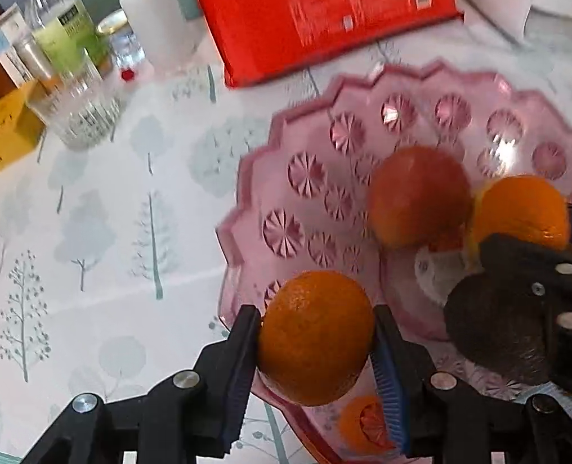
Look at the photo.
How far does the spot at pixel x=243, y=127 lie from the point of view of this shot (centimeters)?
Roughly 30.2 centimeters.

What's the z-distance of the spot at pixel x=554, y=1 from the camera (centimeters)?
I'd estimate 22.1 centimeters.

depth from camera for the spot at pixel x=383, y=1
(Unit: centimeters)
Depth: 27.6 centimeters.

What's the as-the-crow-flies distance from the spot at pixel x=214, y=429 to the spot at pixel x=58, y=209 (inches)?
approx 12.7 inches

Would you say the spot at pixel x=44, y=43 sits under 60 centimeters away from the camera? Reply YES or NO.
YES

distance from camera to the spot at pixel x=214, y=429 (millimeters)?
68 millimeters from the camera.

